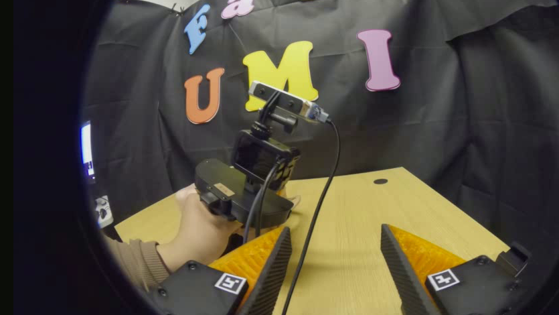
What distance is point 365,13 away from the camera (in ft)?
2.577

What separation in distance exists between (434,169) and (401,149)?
21.5cm

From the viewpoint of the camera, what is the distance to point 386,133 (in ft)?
2.943

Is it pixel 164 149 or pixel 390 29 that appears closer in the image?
pixel 390 29

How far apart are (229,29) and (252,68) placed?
297 mm

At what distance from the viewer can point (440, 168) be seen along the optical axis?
2.794ft

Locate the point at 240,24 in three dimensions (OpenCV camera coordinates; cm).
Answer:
(-24.9, -75.3, 92.5)

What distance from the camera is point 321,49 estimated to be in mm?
897

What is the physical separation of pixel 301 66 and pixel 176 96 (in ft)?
2.168

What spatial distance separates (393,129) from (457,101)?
1.227 feet

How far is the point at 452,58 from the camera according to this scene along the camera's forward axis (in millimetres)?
709

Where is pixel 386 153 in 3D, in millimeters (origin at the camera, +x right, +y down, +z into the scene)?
(485, -22, 917)

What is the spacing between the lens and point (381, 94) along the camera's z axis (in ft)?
2.831

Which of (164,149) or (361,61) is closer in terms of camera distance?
(361,61)

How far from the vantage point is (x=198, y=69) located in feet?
3.200

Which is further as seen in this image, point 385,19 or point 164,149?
point 164,149

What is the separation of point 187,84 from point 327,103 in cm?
70.5

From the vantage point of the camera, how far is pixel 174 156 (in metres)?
1.108

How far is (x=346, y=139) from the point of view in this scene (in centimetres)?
95.3

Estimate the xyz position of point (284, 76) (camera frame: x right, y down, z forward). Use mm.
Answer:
(8, -423, 963)

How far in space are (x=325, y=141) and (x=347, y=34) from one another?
1.944 ft
